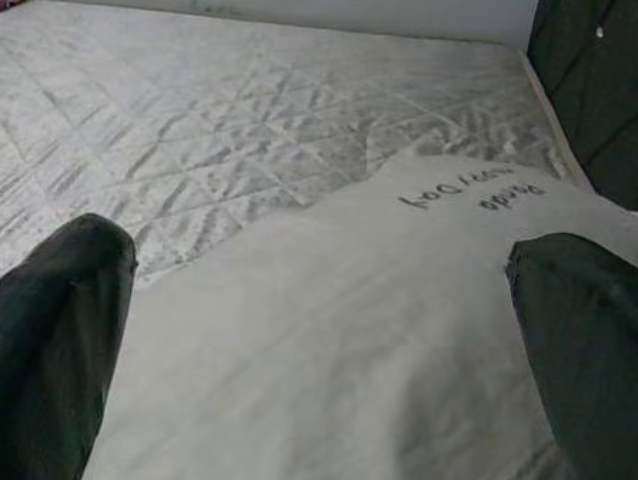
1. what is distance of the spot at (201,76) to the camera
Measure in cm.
109.8
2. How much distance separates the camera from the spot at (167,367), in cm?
35.1
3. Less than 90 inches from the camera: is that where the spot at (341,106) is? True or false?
true
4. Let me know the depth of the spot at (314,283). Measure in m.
0.400
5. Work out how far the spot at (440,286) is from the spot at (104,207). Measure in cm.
48.7
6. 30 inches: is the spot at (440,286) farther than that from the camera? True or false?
false
